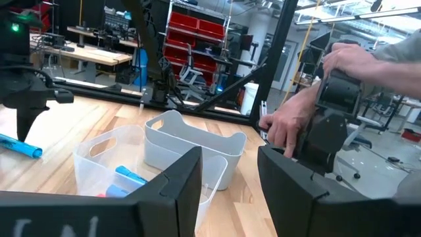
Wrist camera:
(1) How far are the gripper fingertips from the marker near 19,148, in inches? Answer in JSON.
Solution: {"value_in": 16.6}
